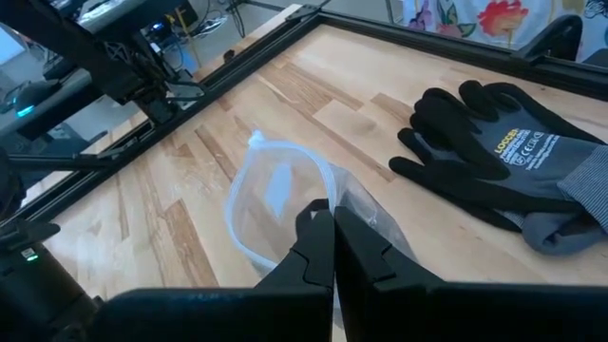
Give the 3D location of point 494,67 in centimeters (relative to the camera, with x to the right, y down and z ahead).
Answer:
(23.0, -12.3, 36.6)

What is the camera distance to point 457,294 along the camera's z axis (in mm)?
35

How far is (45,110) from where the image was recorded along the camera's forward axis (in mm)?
767

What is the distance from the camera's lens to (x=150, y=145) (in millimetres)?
584

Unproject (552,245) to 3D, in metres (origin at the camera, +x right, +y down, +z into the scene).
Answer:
(0.183, 0.054, 0.223)

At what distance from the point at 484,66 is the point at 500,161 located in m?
0.160

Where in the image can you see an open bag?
(276, 203)

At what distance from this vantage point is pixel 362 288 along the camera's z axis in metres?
0.068

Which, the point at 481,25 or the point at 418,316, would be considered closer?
the point at 418,316

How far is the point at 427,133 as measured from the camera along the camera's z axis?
329mm

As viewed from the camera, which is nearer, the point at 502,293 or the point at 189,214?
the point at 502,293

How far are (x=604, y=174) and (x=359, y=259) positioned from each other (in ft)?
0.881

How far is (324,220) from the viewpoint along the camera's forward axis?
0.299 ft

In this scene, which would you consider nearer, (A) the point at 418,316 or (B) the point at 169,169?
(A) the point at 418,316

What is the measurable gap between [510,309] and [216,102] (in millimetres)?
610

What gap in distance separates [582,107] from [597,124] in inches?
0.98

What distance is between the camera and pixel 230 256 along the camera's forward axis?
349 mm

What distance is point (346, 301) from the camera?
0.275ft
